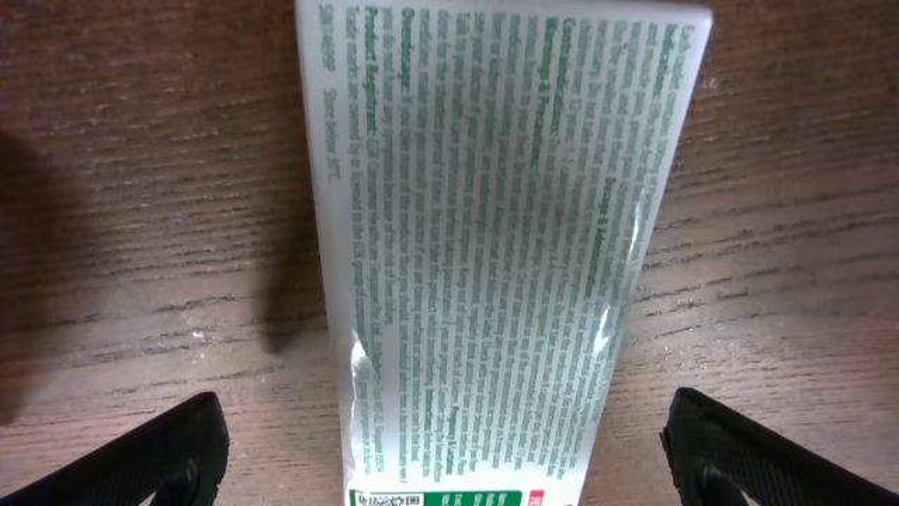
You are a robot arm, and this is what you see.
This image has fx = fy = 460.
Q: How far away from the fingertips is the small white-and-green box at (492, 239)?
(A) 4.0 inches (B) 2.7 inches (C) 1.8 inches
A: (C)
